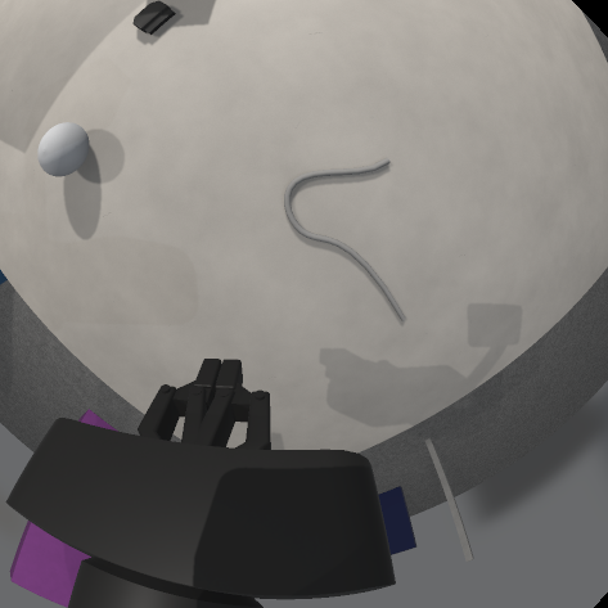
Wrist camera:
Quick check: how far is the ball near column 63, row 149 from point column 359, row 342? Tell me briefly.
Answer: Straight line: 26.4 centimetres.
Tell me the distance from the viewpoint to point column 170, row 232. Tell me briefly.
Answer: About 16.4 centimetres from the camera.
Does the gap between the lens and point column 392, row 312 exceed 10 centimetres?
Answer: yes
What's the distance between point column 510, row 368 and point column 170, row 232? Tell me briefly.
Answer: Roughly 205.4 centimetres.
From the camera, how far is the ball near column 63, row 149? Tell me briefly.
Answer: Close to 9.6 centimetres.
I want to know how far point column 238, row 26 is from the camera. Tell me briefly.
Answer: Approximately 10.1 centimetres.
